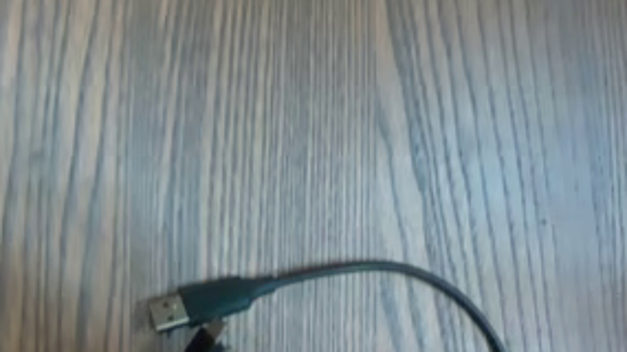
From the viewpoint of this photo, the spot at column 537, row 234 is three hundred forty-four millimetres away.
The camera sees the spot at column 586, row 181 at a depth of three hundred fifty-six millimetres.
The camera is separated from the spot at column 419, row 159 by three hundred twenty-two millimetres.
The camera is separated from the spot at column 102, row 106 by two hundred sixty-eight millimetres.
The distance between the lens and the spot at column 18, row 194 is two hundred fifty-five millimetres.
